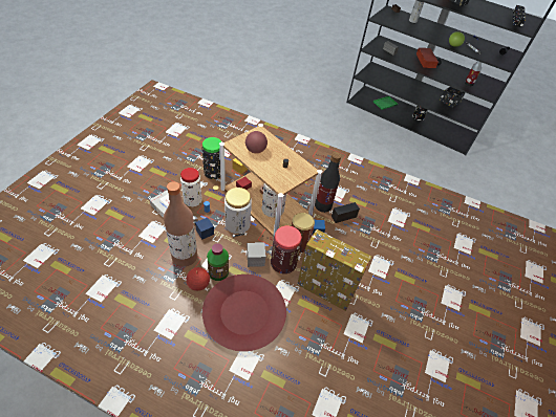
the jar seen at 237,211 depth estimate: 47 in
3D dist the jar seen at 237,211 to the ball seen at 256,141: 8 in
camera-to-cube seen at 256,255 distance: 46 in
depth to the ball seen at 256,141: 46 in
